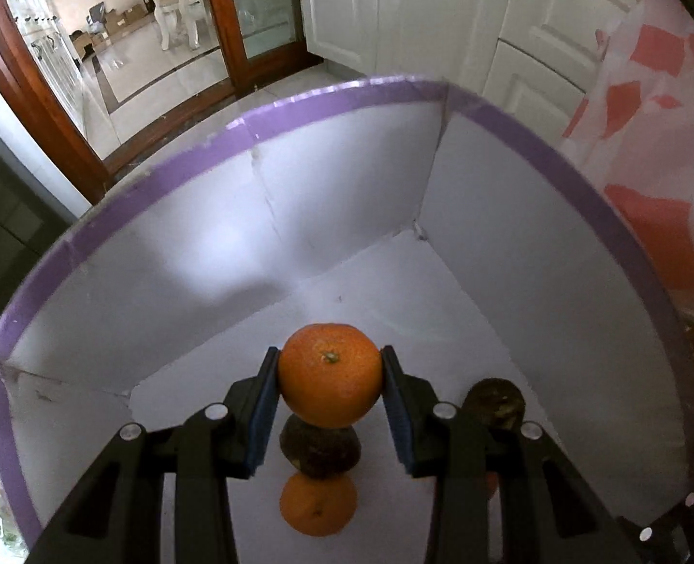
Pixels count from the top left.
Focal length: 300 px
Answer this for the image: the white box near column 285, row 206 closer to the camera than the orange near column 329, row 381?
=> No
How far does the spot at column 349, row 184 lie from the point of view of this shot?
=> Roughly 13.8 cm
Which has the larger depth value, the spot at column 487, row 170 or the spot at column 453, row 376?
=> The spot at column 453, row 376
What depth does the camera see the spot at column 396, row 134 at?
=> Roughly 11.9 cm
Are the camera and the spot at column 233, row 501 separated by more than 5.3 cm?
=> Yes
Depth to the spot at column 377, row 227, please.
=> Roughly 18.2 cm
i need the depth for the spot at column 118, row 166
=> Roughly 87.2 cm
